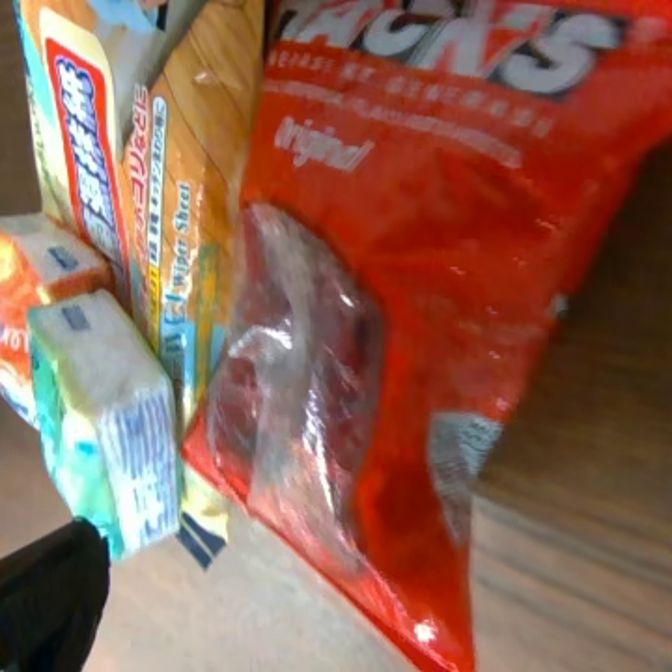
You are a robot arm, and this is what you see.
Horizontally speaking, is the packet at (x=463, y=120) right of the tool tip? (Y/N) Y
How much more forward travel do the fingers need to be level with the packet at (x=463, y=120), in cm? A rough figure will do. Looks like 3cm.
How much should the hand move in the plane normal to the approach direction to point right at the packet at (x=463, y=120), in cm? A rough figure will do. It's 1cm right and 6cm up.
